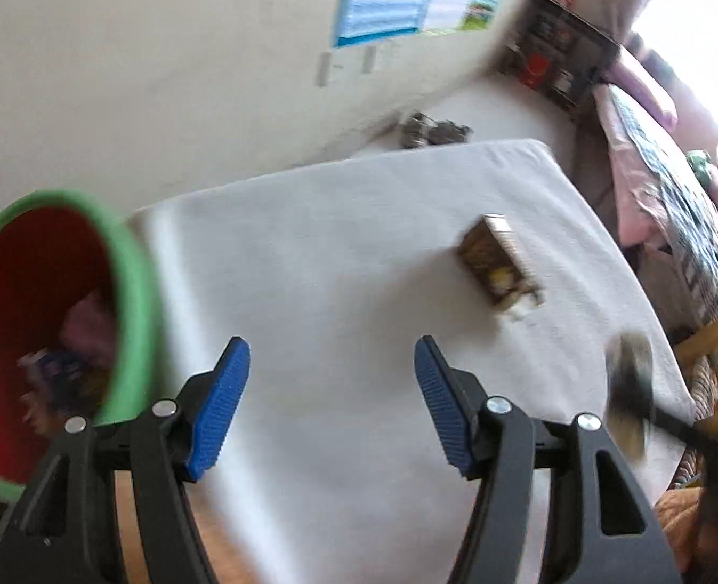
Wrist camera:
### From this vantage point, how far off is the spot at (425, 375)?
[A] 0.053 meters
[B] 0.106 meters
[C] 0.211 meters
B

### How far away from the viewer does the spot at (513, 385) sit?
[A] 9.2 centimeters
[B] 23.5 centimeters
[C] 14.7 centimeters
B

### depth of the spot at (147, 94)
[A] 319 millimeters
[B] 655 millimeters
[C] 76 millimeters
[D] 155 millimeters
A

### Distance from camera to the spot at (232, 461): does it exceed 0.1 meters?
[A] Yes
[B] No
A

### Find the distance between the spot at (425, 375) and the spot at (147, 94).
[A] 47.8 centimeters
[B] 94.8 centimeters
A

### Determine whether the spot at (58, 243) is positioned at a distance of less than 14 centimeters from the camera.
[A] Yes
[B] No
B

